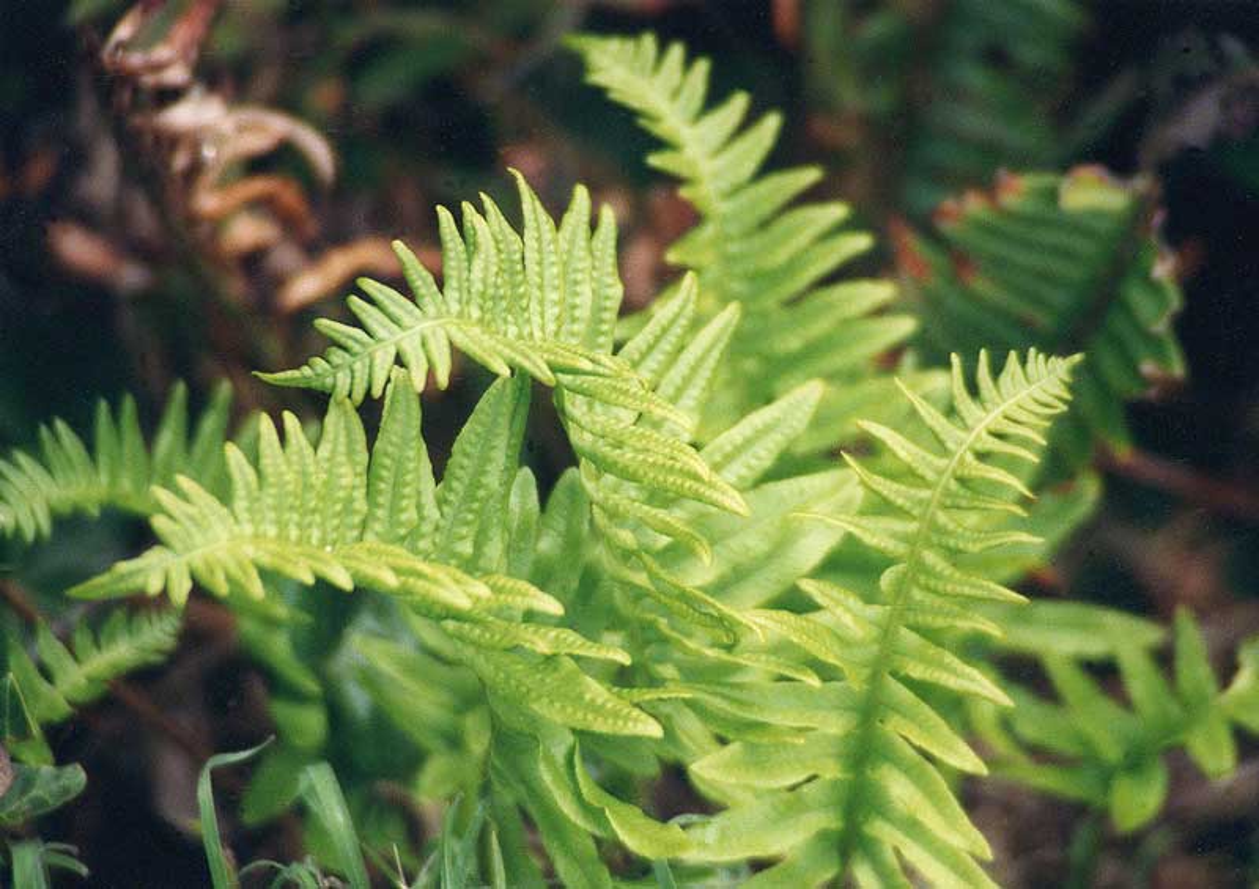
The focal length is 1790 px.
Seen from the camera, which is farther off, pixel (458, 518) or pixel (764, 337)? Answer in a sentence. Of pixel (458, 518) and pixel (764, 337), the one farther from the camera is pixel (764, 337).
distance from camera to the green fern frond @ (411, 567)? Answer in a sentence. The range from the camera to the green fern frond @ (411, 567) is 48.3 cm.
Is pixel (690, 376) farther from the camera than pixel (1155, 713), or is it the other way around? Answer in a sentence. Between pixel (690, 376) and pixel (1155, 713), the more distant from the lens is pixel (1155, 713).
